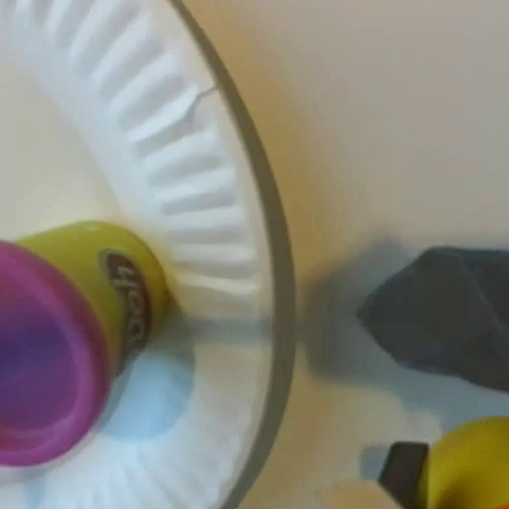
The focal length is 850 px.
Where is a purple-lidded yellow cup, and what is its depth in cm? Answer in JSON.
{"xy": [21, 319], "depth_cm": 18.0}
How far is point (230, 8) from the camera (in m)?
0.199
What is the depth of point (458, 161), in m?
0.208
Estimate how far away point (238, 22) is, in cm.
20.0
